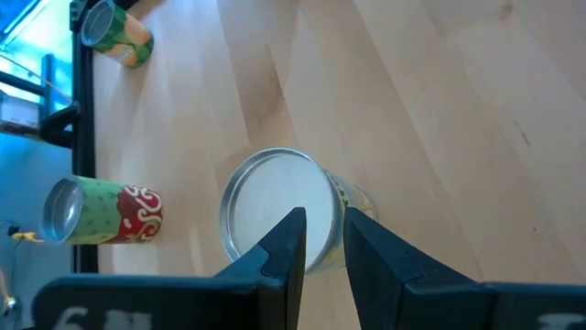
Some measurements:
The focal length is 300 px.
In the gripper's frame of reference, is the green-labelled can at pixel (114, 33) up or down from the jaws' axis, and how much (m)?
It's 0.088 meters up.

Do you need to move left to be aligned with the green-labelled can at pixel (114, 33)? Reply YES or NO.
YES

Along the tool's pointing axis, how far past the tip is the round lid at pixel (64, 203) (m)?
Roughly 0.150 meters ahead of the tips.

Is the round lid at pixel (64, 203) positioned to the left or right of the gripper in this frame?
My answer: left.

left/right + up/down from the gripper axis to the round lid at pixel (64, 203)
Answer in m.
Move 0.228 meters left and 0.070 meters down.

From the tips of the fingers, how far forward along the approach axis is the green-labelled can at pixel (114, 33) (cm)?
31.2 centimeters ahead.

